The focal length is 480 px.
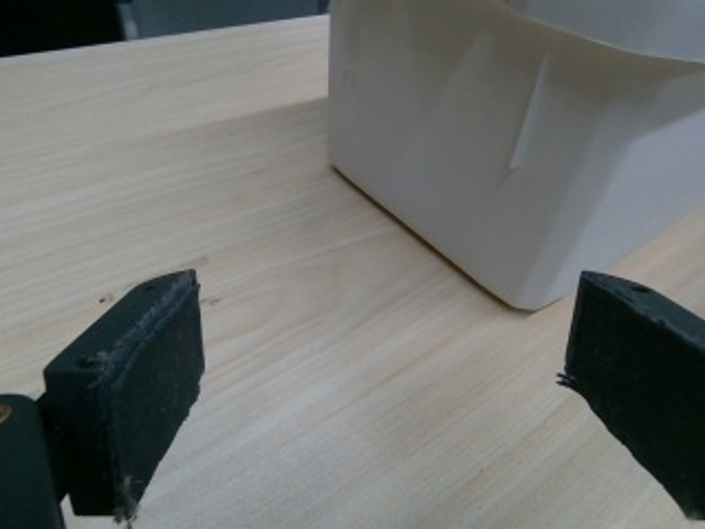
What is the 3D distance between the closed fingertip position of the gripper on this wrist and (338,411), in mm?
83

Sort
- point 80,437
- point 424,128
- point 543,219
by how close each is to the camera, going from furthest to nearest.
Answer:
point 424,128
point 543,219
point 80,437

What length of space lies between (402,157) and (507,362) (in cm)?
10.8

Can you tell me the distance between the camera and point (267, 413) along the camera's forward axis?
0.18m

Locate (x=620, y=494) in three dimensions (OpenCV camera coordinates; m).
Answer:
(0.092, 0.079, 0.165)

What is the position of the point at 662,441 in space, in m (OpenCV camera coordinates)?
(0.048, 0.028, 0.074)

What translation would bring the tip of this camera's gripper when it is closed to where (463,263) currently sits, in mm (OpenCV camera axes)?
(46, -8, 118)

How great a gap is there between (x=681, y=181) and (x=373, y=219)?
0.15 m

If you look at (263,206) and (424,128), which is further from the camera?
(263,206)

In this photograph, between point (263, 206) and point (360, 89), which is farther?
point (263, 206)

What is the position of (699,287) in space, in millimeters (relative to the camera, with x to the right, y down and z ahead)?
(175, 12, 243)

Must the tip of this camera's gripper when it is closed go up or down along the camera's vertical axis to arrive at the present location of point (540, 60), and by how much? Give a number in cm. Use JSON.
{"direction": "up", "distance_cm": 7.6}

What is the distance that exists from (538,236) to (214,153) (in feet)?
0.67

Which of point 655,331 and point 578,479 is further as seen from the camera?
point 578,479

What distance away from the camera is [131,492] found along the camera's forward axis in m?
0.07

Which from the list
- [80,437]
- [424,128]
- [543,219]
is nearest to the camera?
[80,437]

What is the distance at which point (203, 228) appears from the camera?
0.818ft

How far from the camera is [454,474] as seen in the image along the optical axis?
0.546 ft

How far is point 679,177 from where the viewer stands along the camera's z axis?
226mm

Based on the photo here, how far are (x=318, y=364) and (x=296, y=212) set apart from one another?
100 mm

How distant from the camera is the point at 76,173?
277mm

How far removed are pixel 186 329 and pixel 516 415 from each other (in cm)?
14.0

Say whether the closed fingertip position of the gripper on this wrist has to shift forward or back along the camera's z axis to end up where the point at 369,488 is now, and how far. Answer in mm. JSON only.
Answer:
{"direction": "forward", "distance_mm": 47}

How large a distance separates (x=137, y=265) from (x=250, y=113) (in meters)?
0.16

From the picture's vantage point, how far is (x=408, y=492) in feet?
0.53

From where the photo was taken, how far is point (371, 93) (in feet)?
0.77

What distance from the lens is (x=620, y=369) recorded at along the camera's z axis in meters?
0.08
